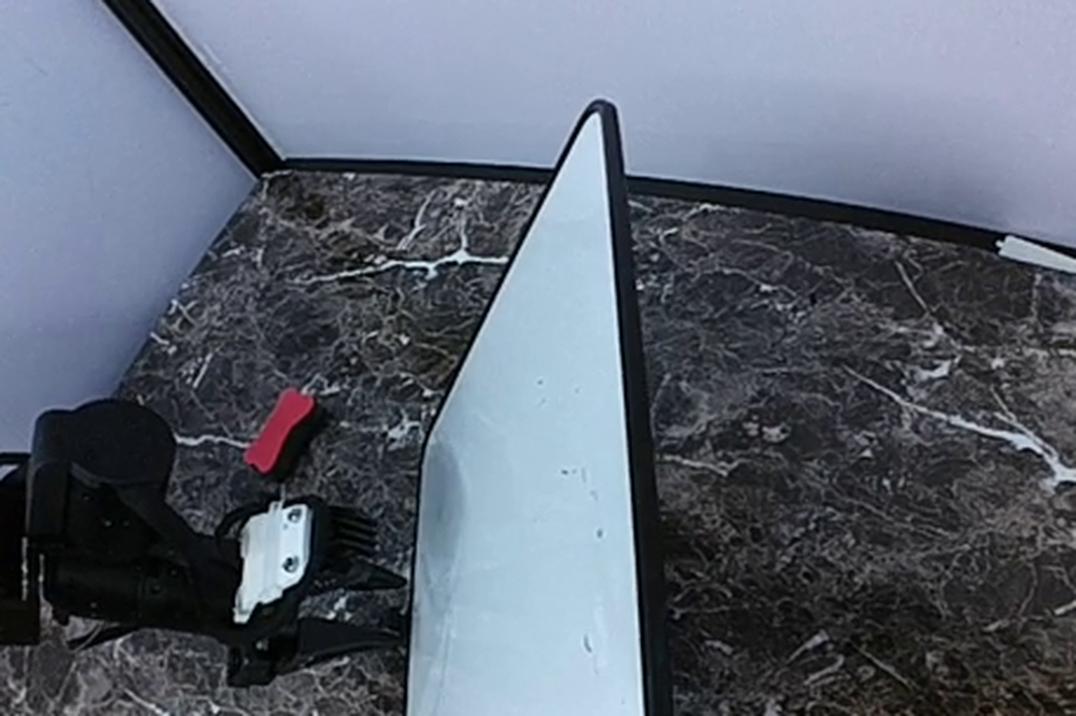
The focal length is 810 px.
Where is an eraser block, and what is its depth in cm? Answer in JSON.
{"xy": [276, 427], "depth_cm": 59.6}
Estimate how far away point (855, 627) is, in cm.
39.8
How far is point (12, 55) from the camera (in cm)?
59.1
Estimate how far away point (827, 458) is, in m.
0.449
